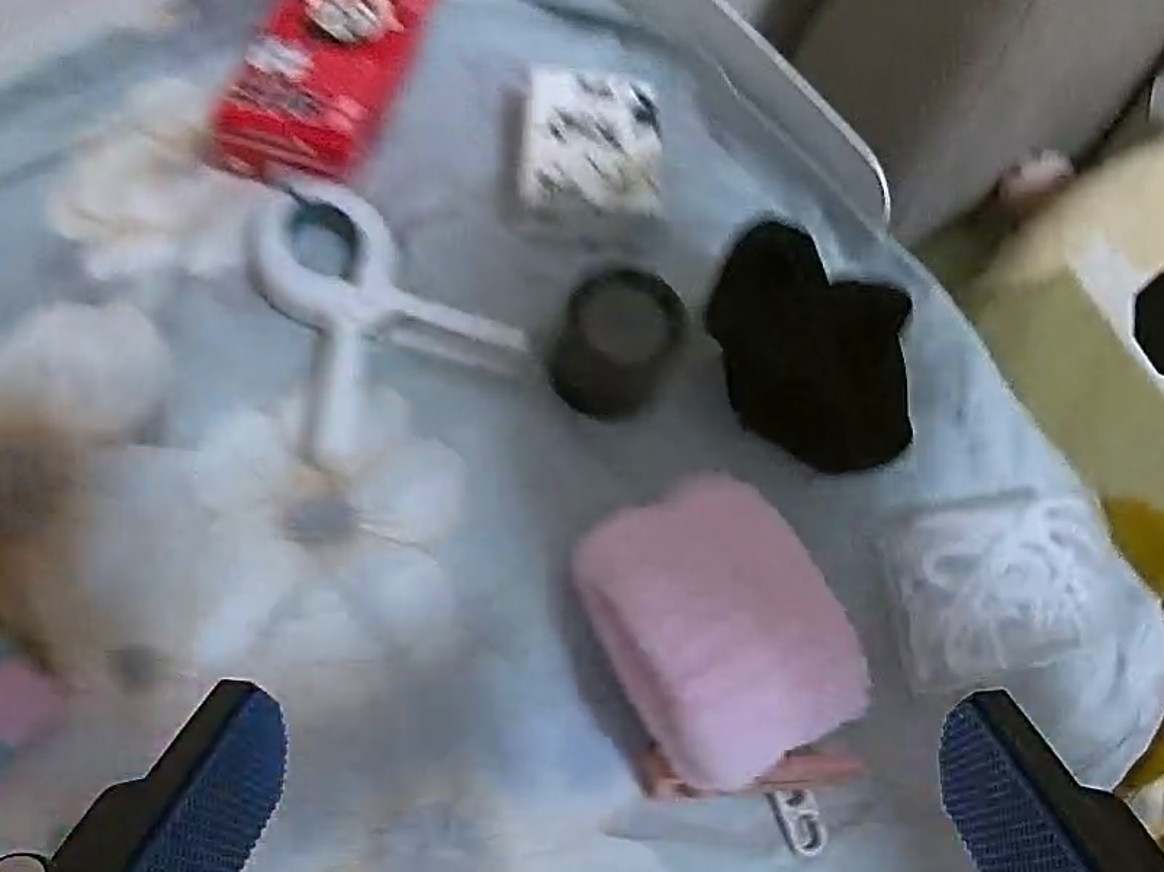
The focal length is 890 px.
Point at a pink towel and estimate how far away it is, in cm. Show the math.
Pixel: (732, 650)
Opposite edges: (645, 507), (793, 748)
Size in pixels = sqrt((793 - 645)**2 + (748 - 507)**2) = 283 px
Actual size ~ 7.5 cm
Depth = focal length * actual size / size in pixels = 890 * 7.5 / 283 = 23.6 cm
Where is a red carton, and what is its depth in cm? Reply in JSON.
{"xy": [328, 60], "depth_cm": 26.4}
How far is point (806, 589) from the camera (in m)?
0.24
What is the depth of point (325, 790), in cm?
21.6
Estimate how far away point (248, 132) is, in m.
0.26
